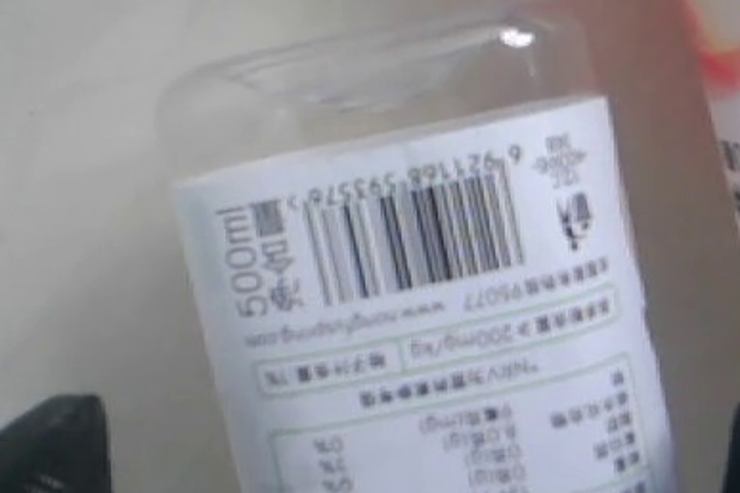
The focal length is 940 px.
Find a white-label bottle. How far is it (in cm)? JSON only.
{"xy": [461, 434], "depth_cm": 11.6}
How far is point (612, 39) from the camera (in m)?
0.172
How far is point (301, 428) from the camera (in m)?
0.118
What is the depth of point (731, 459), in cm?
11.9
